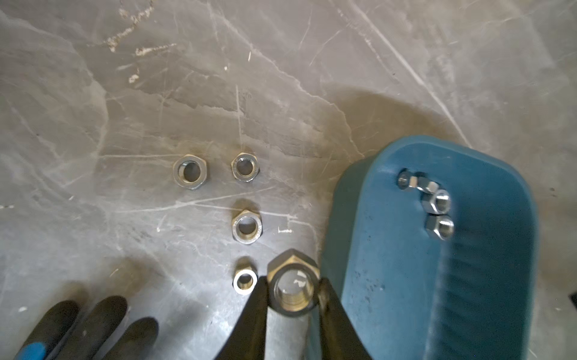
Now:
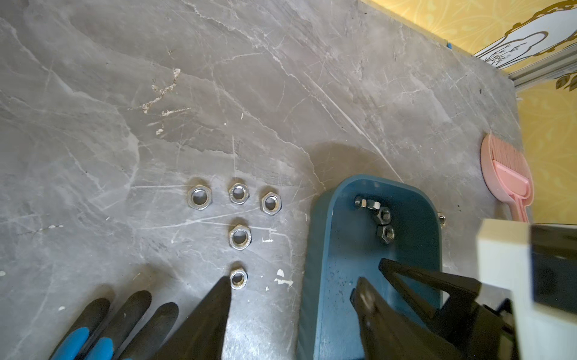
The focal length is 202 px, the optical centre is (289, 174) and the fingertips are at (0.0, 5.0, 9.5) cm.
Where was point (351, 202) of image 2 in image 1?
[393, 180]
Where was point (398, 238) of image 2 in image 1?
[459, 234]
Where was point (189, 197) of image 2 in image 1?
[177, 171]
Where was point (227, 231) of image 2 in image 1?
[230, 217]
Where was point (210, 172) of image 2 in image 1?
[206, 136]
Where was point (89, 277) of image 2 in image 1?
[54, 271]
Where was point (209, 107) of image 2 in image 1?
[201, 43]
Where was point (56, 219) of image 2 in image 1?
[4, 198]
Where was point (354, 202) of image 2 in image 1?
[397, 179]
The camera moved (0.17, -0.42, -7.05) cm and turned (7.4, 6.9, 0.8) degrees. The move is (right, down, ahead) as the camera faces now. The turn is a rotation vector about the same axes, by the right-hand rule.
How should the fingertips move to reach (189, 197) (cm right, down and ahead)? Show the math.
In image 1: (177, 171)
Lens distortion: small
Without the rotation = (177, 171) rotated by (-7.4, -6.9, -0.8) degrees = (142, 200)
Disparity in x = 142 - 189 = -47 px
Pixels from centre = 142 - 289 = -147 px
Depth = (focal length × move right - pixels from centre × move ahead) / disparity = (202 × 0.17 - (-147) × (-7.05)) / (-47) = (34.34 - 1036.35) / (-47) = -1002.01 / (-47) = 21.3 cm
Right of the camera ≈ -10.6 cm
Down from the camera ≈ 2.3 cm
Offset = (right, down, depth) - fingertips = (-10.6, 2.3, 21.3) - (0.0, 5.0, 9.5) = (-10.6, -2.7, 11.8) cm
Between the fingers? no
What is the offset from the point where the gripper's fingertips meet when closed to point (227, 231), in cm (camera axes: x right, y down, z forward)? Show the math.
In image 1: (230, 217)
Lens distortion: small
Without the rotation = (230, 217) rotated by (-7.4, -6.9, -0.8) degrees = (200, 249)
Disparity in x = 200 - 227 = -27 px
Pixels from centre = 200 - 289 = -89 px
Depth = (focal length × move right - pixels from centre × move ahead) / disparity = (202 × 0.17 - (-89) × (-7.05)) / (-27) = (34.34 - 627.45) / (-27) = -593.11 / (-27) = 22.0 cm
Right of the camera ≈ -6.8 cm
Down from the camera ≈ 5.8 cm
Offset = (right, down, depth) - fingertips = (-6.8, 5.8, 22.0) - (0.0, 5.0, 9.5) = (-6.8, 0.8, 12.5) cm
Between the fingers? no
